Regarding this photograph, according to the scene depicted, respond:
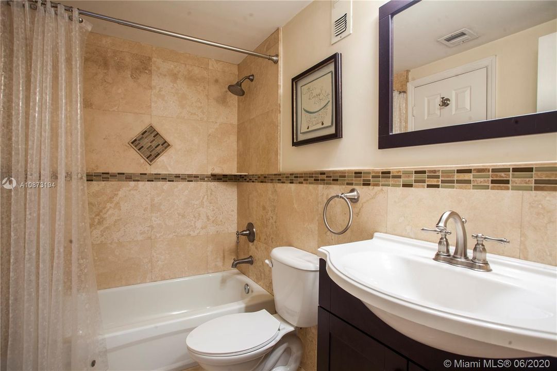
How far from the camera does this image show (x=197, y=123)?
7.98ft

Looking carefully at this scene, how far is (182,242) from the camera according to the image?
2.38m

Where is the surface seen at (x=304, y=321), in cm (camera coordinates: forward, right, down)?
(144, 14, 71)

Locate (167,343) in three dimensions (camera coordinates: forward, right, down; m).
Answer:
(1.64, -0.66, 0.94)

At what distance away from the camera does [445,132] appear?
0.96 metres

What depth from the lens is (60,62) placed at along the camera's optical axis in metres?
1.40

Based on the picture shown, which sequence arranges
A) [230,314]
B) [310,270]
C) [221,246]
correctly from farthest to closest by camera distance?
[221,246], [230,314], [310,270]

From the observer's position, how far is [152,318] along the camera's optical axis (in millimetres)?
2139

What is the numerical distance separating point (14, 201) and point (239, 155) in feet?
5.24

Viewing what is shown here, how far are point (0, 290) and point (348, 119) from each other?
184cm

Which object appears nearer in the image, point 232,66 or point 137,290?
point 137,290

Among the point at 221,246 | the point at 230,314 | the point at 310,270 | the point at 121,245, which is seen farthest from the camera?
the point at 221,246

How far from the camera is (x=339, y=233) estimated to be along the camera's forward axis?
4.27ft

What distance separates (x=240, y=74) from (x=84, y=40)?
1292 mm

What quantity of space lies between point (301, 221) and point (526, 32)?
4.18 ft

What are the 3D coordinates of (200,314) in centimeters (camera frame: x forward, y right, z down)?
(172, -49, 80)

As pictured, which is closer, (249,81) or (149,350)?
(149,350)

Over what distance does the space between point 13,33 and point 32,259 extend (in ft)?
3.57

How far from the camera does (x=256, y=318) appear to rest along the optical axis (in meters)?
1.57

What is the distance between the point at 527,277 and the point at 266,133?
1.71m

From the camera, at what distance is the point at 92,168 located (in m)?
2.08

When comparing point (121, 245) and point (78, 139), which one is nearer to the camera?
point (78, 139)

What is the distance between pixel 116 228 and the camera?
2.14 m
